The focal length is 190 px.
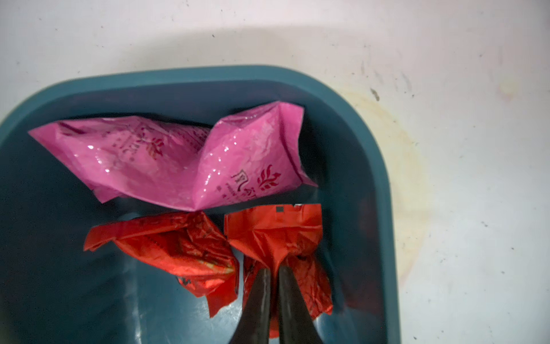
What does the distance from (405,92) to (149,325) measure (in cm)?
25.0

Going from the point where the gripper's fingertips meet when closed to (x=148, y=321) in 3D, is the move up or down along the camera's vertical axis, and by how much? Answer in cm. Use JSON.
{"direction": "down", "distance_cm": 5.4}

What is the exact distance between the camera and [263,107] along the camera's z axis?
9.2 centimetres

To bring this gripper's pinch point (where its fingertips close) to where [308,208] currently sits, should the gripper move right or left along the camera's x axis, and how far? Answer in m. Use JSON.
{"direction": "right", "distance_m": 0.018}

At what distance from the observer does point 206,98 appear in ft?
0.298

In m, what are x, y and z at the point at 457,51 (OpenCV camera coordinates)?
(0.141, -0.083, 0.146)

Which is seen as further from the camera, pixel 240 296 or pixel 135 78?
pixel 240 296

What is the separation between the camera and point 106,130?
86 mm

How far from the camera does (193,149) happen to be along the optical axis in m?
0.101

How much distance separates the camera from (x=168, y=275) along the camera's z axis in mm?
142

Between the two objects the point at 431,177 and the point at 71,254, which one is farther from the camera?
the point at 431,177

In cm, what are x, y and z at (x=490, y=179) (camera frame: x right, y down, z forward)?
(16.2, 0.7, 14.2)

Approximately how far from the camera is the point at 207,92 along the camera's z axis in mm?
86

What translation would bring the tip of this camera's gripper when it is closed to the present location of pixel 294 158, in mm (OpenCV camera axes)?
(11, -56, 3)

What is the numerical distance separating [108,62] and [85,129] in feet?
0.326

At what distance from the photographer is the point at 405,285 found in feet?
0.461

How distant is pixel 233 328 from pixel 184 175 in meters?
0.118

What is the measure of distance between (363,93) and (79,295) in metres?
0.224

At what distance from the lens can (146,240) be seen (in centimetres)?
9.8

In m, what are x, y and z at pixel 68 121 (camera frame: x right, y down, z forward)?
(-0.092, -0.020, 0.086)

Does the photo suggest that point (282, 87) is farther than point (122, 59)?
No

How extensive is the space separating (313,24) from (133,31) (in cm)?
14.0

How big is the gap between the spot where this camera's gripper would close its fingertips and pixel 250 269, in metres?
0.013

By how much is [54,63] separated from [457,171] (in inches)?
12.54

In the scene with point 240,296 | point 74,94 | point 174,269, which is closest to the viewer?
point 74,94

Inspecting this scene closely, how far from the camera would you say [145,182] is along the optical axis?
0.084m

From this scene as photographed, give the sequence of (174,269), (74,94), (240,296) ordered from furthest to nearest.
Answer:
(240,296), (174,269), (74,94)
